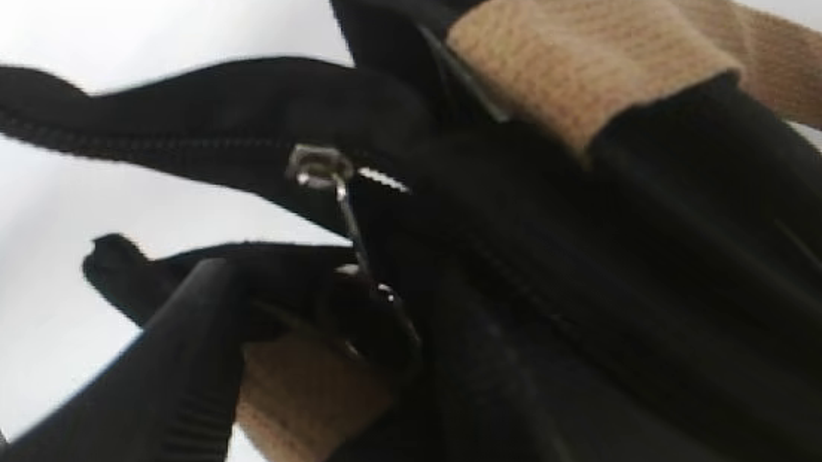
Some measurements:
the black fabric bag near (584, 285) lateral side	Right
